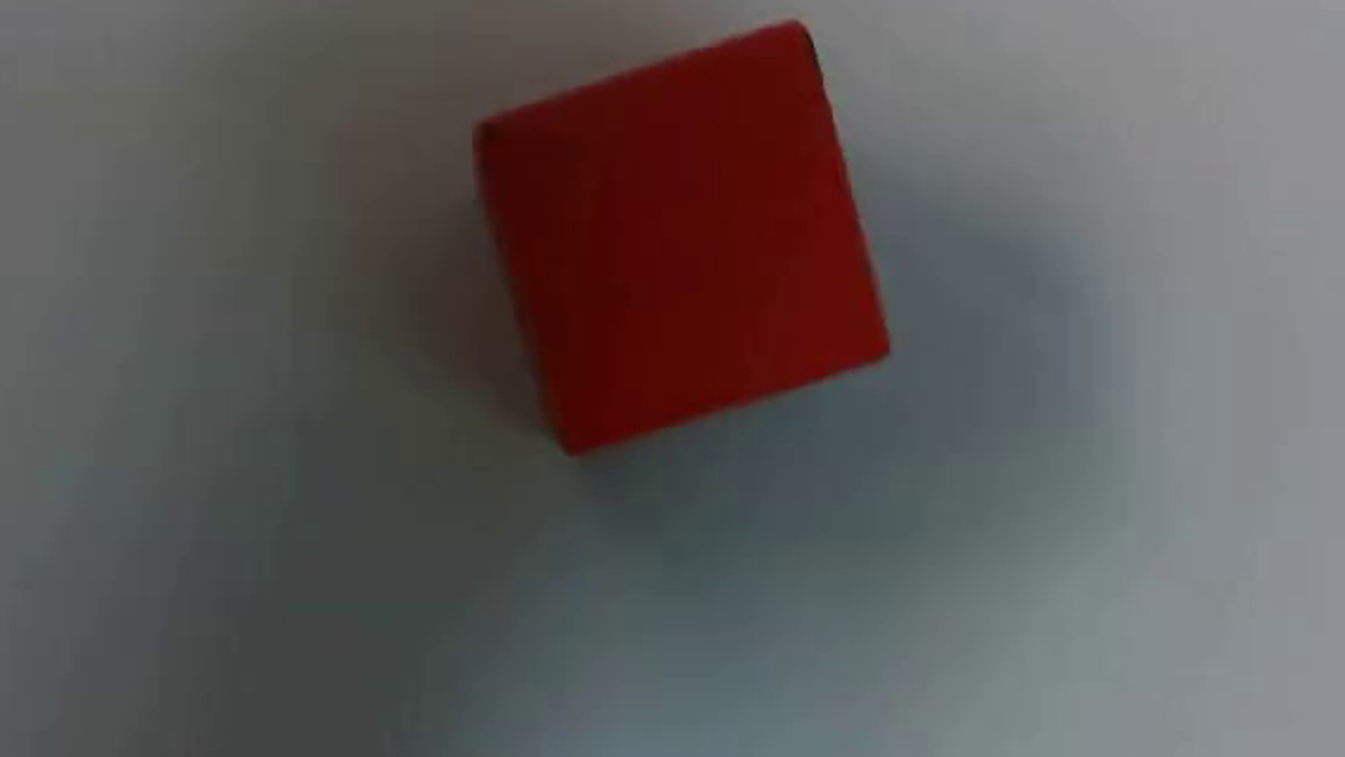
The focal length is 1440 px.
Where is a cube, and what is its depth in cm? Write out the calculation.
Location: (684, 236)
Edges: (511, 288), (850, 188)
Size in pixels = √((850 − 511)² + (288 − 188)²) = 353 px
True size ≈ 5.1 cm
Distance from the camera = focal length × true size / size in pixels = 1440 × 5.1 / 353 = 20.8 cm
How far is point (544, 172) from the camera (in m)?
0.205
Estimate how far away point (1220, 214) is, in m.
0.264
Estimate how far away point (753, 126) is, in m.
0.207
